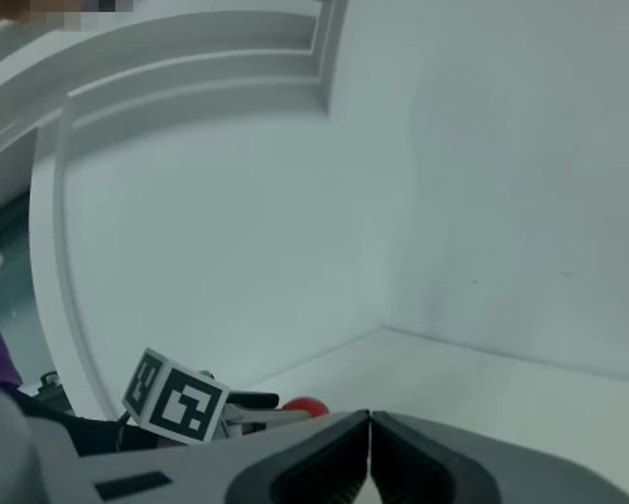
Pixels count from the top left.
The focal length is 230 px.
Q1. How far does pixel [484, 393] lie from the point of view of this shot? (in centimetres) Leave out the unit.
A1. 24.4

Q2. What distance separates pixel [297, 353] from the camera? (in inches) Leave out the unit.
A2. 26.1

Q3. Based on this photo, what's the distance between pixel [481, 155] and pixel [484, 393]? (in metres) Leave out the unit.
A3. 0.406

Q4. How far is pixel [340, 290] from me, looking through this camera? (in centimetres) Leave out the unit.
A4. 73.7

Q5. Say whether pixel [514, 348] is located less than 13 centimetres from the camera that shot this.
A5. nope

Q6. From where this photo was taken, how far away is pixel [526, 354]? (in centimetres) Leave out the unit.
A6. 26.4

